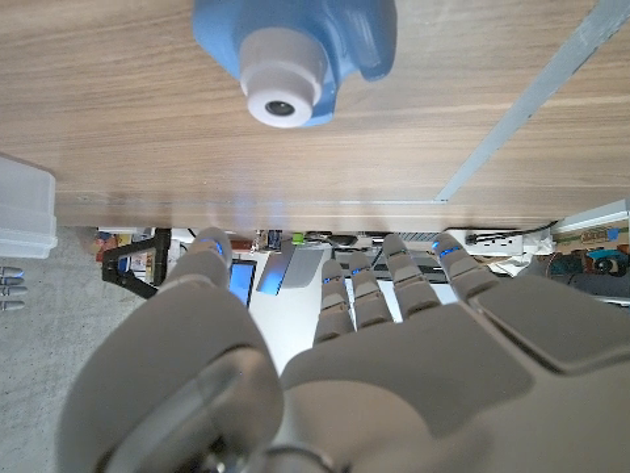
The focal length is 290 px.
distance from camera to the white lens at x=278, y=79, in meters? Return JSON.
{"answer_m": 0.116}
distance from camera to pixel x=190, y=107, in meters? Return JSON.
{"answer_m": 0.220}
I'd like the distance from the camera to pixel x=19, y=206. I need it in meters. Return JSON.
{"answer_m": 0.336}
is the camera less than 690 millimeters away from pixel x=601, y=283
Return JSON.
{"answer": false}
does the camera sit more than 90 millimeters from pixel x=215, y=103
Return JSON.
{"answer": true}
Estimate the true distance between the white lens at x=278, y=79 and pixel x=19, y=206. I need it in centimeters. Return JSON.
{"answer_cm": 40.3}
